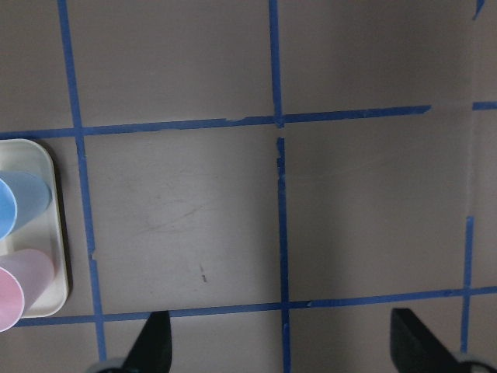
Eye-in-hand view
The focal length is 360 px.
The distance from the gripper fingertips to the pink cup at <26, 270> is what? Use a full sentence.
Answer: The distance separating the pink cup at <26, 270> from the fingertips is 0.350 m.
how far should the hand go to the side and up or down to be in front of the blue cup at <25, 193>
Use a full sentence.
Answer: For the TCP to aim directly at the blue cup at <25, 193>, the required in-plane correction is 0.254 m left and 0.026 m up.
Is the blue cup at <25, 193> still farther away than 0.6 m along the line the tool tip is pointing?
Answer: no
